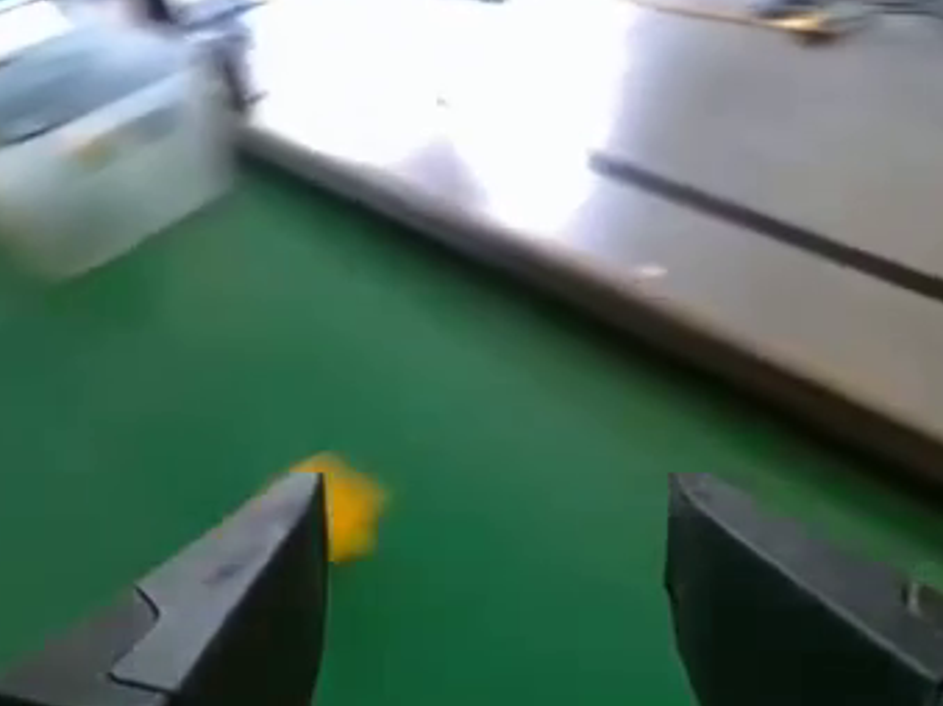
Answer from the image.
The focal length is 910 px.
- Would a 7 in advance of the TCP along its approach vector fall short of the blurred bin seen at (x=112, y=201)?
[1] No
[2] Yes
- 2
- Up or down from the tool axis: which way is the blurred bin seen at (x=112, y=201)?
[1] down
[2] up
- 1
